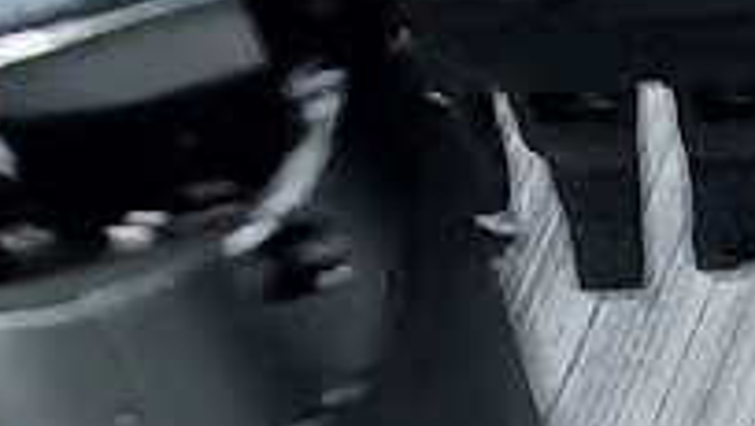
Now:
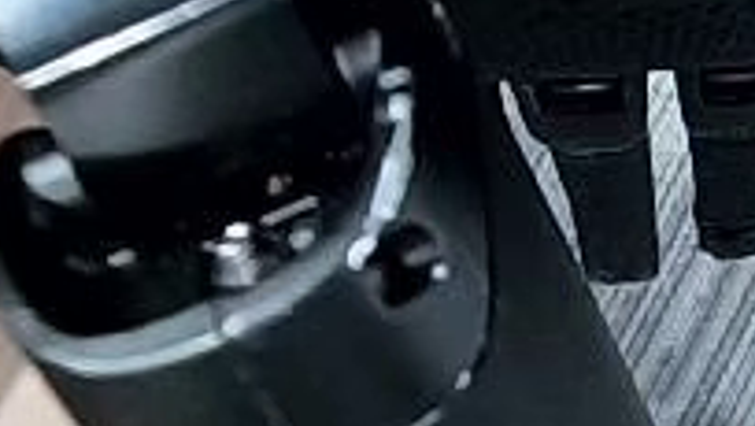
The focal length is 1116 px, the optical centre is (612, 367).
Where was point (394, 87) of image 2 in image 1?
on the gripper
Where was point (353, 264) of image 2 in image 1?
moved
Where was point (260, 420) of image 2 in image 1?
on the gripper
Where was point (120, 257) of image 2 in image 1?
on the gripper
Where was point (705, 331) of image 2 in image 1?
hidden
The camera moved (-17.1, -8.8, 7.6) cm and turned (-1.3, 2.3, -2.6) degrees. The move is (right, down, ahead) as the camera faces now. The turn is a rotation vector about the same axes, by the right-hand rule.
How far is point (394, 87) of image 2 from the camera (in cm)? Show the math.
Same point in image 1: it moves with the camera, so can't triangulate
Estimated depth ≈ 6.8 cm
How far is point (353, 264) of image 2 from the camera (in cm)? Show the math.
Same point in image 1: it moved, so can't triangulate
Estimated depth ≈ 6.7 cm
